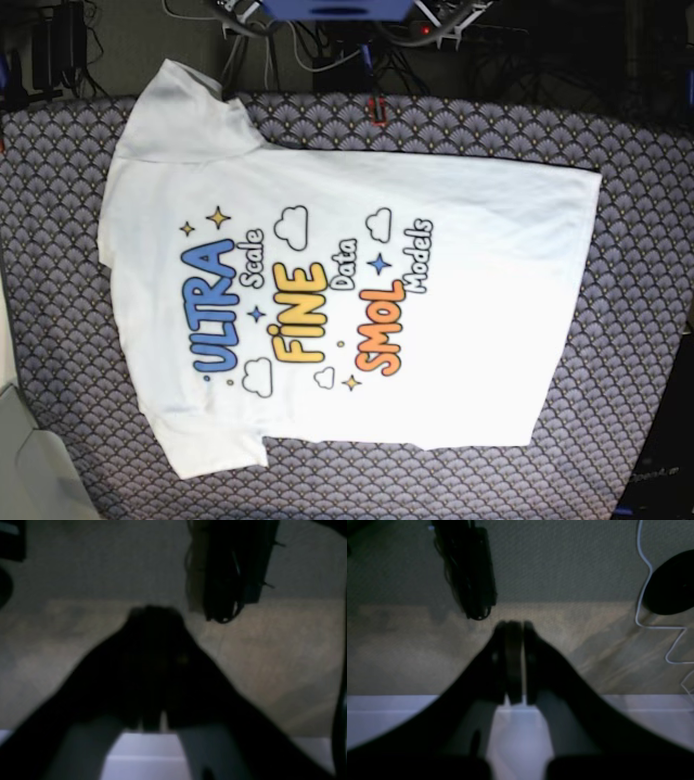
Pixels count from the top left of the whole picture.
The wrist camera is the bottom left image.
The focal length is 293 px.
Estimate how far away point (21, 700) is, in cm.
101.6
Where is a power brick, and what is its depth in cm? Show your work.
Location: (239, 550)
Endpoints: (208, 539), (279, 543)
Size in the image = sqrt((279 - 208)^2 + (543 - 539)^2) = 71 px
Real size ≈ 13.7 cm
Depth = focal length * real size / size in the image = 293 * 13.7 / 71 = 56.5 cm
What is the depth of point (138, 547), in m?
0.654
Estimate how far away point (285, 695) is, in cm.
97.8
